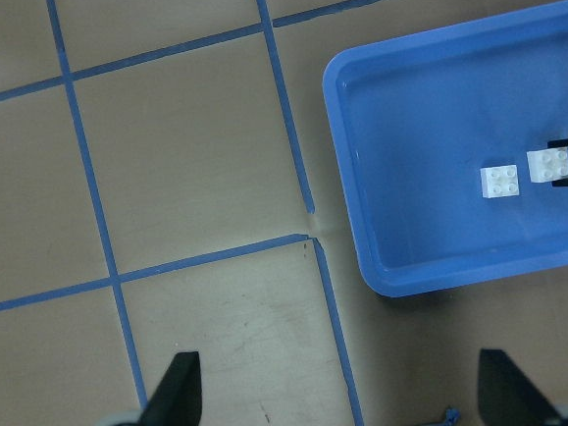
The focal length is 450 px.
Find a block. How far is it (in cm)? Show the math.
Position in the image: (498, 181)
Edges: (482, 183), (517, 179)
Size in pixels = √((517 - 482)² + (183 - 179)²) = 35 px
Real size ≈ 3.6 cm
Depth = focal length × real size / size in pixels = 450 × 3.6 / 35 = 46.3 cm
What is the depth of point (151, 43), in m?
0.523
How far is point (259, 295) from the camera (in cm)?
52.0
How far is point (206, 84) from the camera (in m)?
0.520
